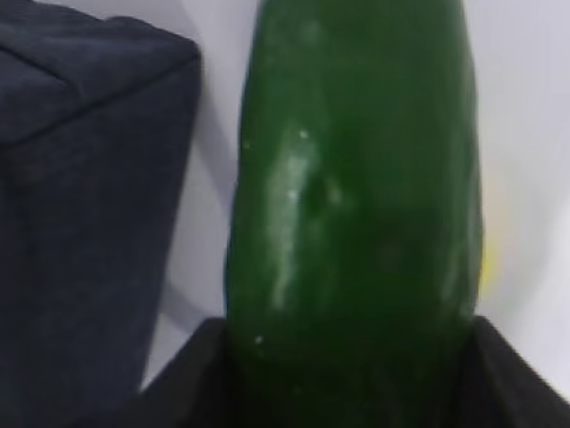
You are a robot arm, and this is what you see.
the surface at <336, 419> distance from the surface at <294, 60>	5.3 centimetres.
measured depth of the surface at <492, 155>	22.4 centimetres.
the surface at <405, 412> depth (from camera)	10.3 centimetres.
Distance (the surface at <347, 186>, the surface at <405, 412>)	3.8 centimetres.
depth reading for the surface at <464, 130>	9.6 centimetres.
